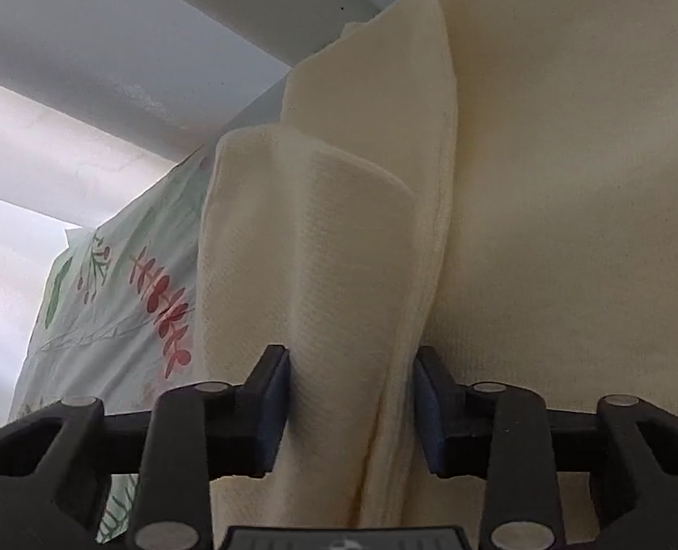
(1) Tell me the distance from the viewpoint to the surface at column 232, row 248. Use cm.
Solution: about 18.7cm
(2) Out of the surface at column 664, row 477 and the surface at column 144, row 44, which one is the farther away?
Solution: the surface at column 144, row 44
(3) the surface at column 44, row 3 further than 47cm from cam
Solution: no
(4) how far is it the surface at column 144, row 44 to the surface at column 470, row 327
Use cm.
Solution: about 29.0cm
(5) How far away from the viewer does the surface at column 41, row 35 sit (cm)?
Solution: about 33.4cm
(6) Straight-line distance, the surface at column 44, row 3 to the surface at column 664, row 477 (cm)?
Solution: about 38.1cm
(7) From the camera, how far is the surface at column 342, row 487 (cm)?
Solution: about 13.0cm
